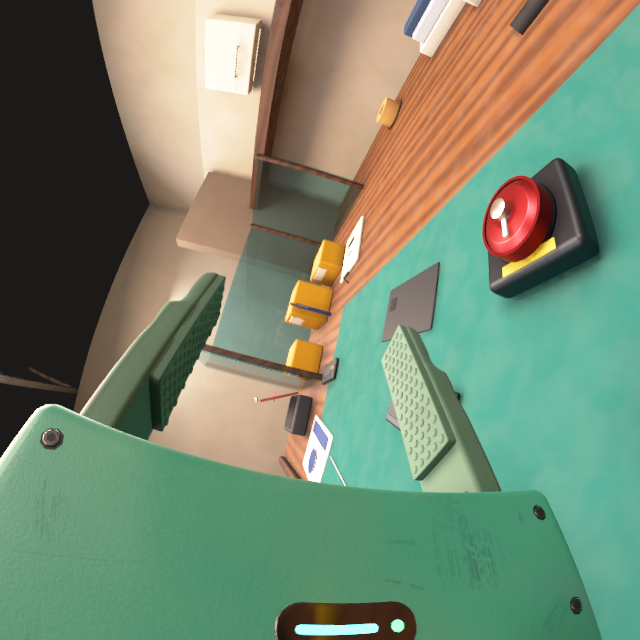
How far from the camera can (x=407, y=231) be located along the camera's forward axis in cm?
57.8

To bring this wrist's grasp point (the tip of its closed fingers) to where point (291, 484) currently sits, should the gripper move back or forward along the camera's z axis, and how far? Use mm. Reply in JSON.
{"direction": "back", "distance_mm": 101}

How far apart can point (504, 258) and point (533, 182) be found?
0.066 meters

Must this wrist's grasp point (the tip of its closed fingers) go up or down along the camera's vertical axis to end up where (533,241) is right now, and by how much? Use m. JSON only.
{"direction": "up", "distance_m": 0.055}

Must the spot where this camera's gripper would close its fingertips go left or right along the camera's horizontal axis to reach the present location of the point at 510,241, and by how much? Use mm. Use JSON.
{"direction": "right", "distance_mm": 149}

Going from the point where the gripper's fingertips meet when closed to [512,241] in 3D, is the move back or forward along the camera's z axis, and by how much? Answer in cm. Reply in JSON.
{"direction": "forward", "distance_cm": 5.5}

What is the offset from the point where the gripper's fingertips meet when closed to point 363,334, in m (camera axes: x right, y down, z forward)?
(0.098, 0.032, 0.523)

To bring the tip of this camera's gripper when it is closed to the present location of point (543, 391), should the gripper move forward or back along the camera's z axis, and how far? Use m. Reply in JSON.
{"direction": "forward", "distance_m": 0.045}

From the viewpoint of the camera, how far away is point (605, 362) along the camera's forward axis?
0.142 m

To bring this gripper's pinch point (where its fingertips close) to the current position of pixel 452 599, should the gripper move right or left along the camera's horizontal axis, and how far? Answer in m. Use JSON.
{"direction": "right", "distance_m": 0.025}

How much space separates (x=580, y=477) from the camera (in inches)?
5.24

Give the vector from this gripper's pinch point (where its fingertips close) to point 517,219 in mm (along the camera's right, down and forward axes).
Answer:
(152, -73, 48)

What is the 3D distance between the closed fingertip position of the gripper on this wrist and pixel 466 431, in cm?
8.6

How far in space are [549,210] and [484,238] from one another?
0.069m

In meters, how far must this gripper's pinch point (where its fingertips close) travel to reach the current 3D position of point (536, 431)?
0.190

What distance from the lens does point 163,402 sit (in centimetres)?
7.6

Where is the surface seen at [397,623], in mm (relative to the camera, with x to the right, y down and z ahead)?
(10, 40, 27)

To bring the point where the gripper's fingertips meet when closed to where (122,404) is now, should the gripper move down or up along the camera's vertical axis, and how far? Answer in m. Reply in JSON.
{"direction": "down", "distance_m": 0.020}

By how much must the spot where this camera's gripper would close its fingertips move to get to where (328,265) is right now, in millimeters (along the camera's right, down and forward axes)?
(35, -193, 968)

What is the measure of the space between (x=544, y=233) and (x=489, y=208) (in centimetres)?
7.0
